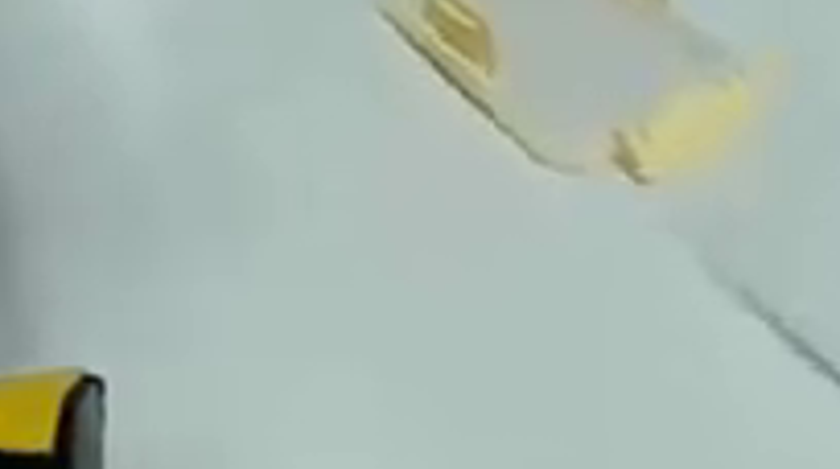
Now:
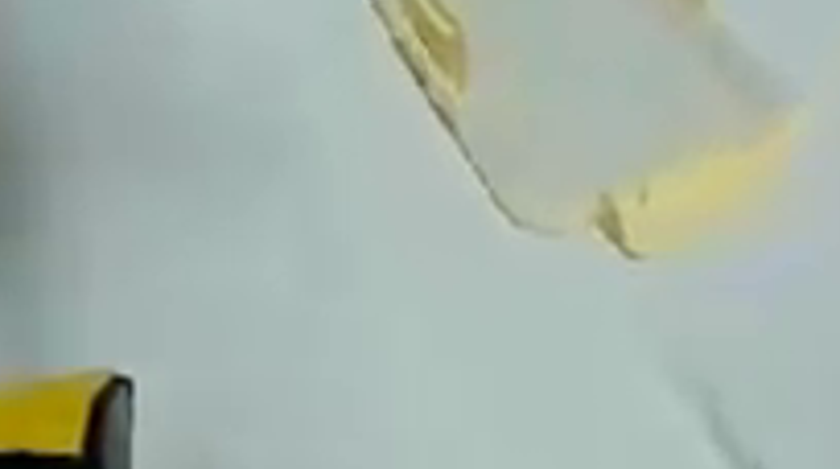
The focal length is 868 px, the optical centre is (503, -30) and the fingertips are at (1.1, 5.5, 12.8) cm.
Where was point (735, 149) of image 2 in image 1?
[715, 101]
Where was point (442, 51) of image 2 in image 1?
[467, 41]
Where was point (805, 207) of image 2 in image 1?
[777, 142]
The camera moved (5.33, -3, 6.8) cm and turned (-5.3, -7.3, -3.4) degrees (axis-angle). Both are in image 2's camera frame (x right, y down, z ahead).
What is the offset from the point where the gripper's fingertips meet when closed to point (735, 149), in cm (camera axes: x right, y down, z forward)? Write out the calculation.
In image 1: (715, 101)
Lens distortion: small
Corrected for the turn = (715, 101) rotated by (5.3, 7.3, 3.4) degrees = (828, 39)
Shift in y = 39 - 149 = -110 px
Pixels from centre = 39 - (-30) = 69 px
Depth = (focal length * move down - pixels from centre * move ahead) / shift = (868 * (-3) - 69 * 6.8) / (-110) = (-2604 - 469.2) / (-110) = -3073.2 / (-110) = 27.9 cm
Right of the camera ≈ 7.8 cm
Down from the camera ≈ 6.0 cm
Offset = (right, down, depth) - fingertips = (7.8, 6.0, 27.9) - (1.1, 5.5, 12.8) = (6.7, 0.5, 15.1) cm
If I closed now, would that point be between the fingertips? no
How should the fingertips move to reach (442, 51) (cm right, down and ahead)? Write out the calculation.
In image 1: (467, 41)
Lens distortion: small
Corrected for the turn = (467, 41) rotated by (5.3, 7.3, 3.4) degrees = (576, -38)
Shift in x = 576 - 442 = 134 px
Pixels from centre = 576 - 503 = 73 px
Depth = (focal length * move right - pixels from centre * move ahead) / shift = (868 * 5.33 - 73 * 6.8) / 134 = (4626.44 - 496.4) / 134 = 4130.04 / 134 = 30.8 cm
Right of the camera = (x - centre x) * depth / focal length = (442 - 503) * 30.8 / 868 = -2.2 cm
Down from the camera = (y - centre y) * depth / focal length = (51 - (-30)) * 30.8 / 868 = 2.9 cm
Offset = (right, down, depth) - fingertips = (-2.2, 2.9, 30.8) - (1.1, 5.5, 12.8) = (-3.3, -2.6, 18.0) cm
If I closed now, would that point be between the fingertips? no
